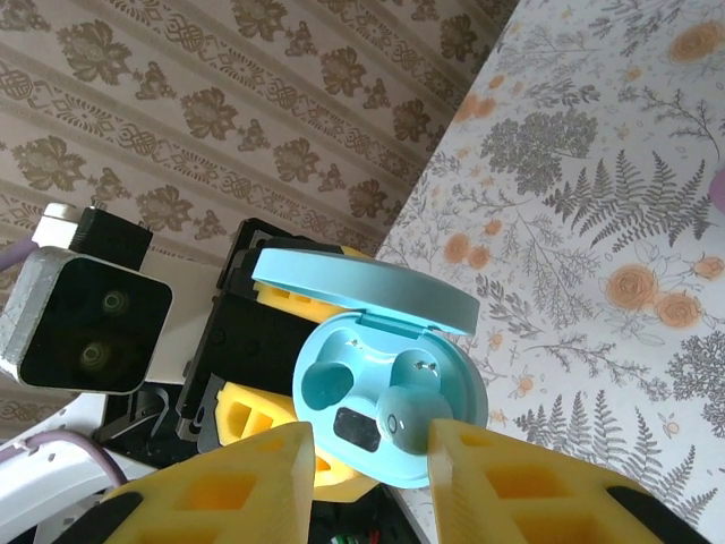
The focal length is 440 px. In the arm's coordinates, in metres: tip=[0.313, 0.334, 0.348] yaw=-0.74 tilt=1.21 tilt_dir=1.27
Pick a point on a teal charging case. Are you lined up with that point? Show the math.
Teal charging case: at (391, 391)
Spot straight below the gripper: (414, 447)
Gap right in the picture ~ -0.004 m
Gap up in the picture ~ 0.014 m
Picture right, in the arm's axes = (cos(yaw), sin(yaw)) = (cos(-0.74), sin(-0.74)) = (0.738, -0.674)
Picture up, in the arm's axes = (-sin(yaw), cos(yaw)) = (0.674, 0.738)
Move = gap right * picture right + gap up * picture up = -0.004 * (0.738, -0.674) + 0.014 * (0.674, 0.738) = (0.006, 0.013) m
Goal = tip + move = (0.313, 0.334) + (0.006, 0.013) = (0.319, 0.347) m
Distance to move = sqrt(0.006**2 + 0.013**2) = 0.014 m
Lined up (within 0.02 m)? 0.014 < 0.02, so yes
